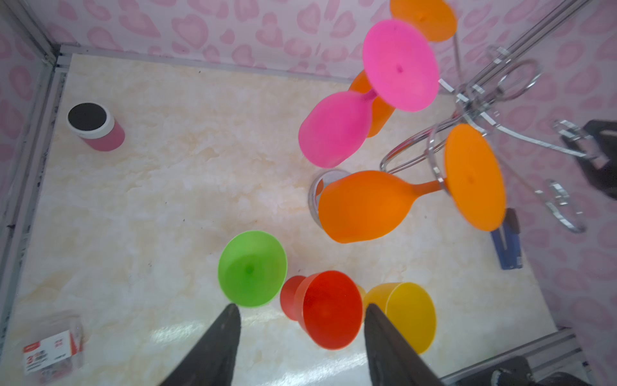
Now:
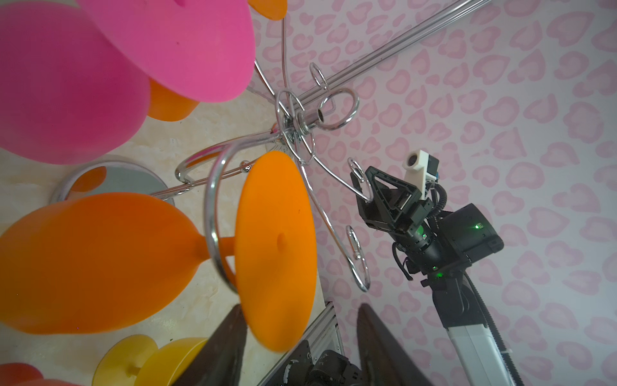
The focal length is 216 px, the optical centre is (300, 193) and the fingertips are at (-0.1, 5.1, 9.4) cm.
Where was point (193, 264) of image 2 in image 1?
[411, 199]
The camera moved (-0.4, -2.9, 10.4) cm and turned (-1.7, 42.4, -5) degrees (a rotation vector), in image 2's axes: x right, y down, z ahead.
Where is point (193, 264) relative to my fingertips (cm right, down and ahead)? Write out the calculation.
Match in image 1: (411, 199)
Lens distortion: small, but non-square pixels can throw off triangulation
Depth by eye: about 11.9 cm
Right of the camera: about -5.9 cm
Down from the camera: about 3.7 cm
Offset = (right, down, depth) - fingertips = (-5.9, 3.7, 11.9) - (-0.1, 5.1, 9.4) = (-5.8, -1.4, 2.5) cm
If I closed now, would that point be between the fingertips? no
